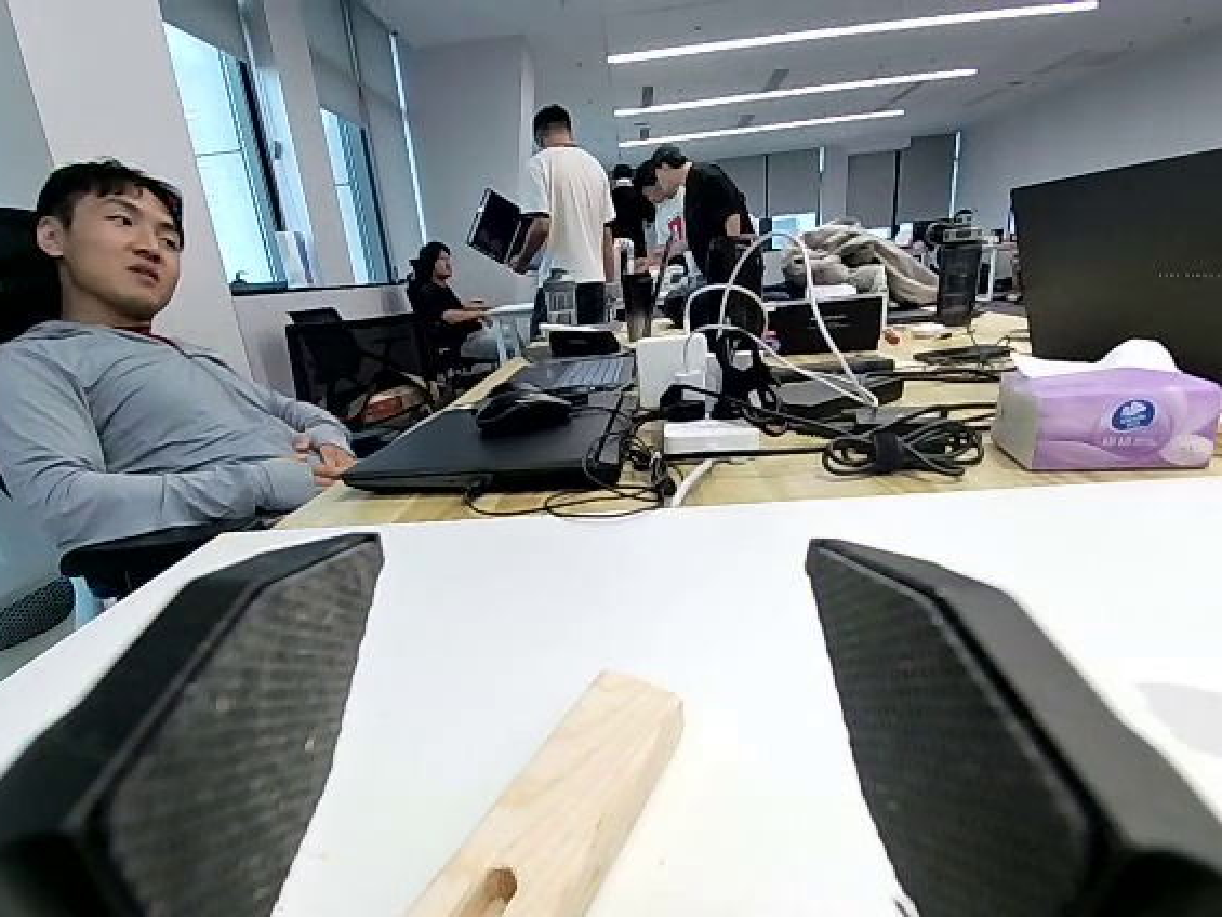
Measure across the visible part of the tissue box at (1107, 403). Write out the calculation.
True size ≈ 7.7 cm
Endpoints: (1107, 368), (1109, 468)
Size in pixels = sqrt((1109 - 1107)^2 + (468 - 368)^2) = 100 px
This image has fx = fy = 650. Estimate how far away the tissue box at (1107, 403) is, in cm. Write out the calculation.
Distance = focal length * true size / size in pixels = 650 * 7.7 / 100 = 50.0 cm
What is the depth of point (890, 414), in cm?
64.6
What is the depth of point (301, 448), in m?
1.003
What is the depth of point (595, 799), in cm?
20.7
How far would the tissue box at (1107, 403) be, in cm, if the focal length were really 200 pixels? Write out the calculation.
Distance = focal length * true size / size in pixels = 200 * 7.7 / 100 = 15.4 cm
